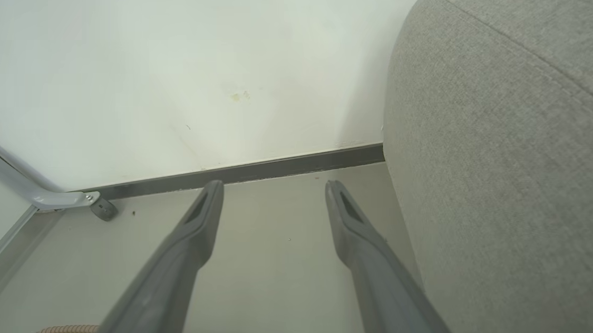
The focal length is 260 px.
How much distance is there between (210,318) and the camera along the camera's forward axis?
38.8 cm

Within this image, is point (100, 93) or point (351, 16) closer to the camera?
point (351, 16)

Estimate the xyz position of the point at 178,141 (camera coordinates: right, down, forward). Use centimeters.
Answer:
(-24.4, -5.3, 52.4)

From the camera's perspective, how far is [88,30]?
37.9 cm

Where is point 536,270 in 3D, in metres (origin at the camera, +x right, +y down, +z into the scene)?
(0.100, 0.043, 0.104)

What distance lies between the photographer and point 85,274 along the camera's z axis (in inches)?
19.84

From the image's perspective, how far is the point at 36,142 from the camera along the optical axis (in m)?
0.542

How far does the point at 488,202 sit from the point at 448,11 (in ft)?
0.539

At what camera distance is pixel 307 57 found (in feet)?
1.304

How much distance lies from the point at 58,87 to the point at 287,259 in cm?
52.3

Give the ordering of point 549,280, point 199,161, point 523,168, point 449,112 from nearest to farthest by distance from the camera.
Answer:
point 549,280 < point 523,168 < point 449,112 < point 199,161

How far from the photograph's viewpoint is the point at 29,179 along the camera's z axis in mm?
606

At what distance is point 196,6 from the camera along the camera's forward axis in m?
0.355

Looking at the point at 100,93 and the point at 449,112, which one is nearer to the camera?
the point at 449,112

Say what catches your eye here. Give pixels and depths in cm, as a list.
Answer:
- grey seat [501, 157]: 13.4 cm

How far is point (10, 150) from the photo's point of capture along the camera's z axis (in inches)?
22.14

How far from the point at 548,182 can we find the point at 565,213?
15mm

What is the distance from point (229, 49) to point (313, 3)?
5.39 inches
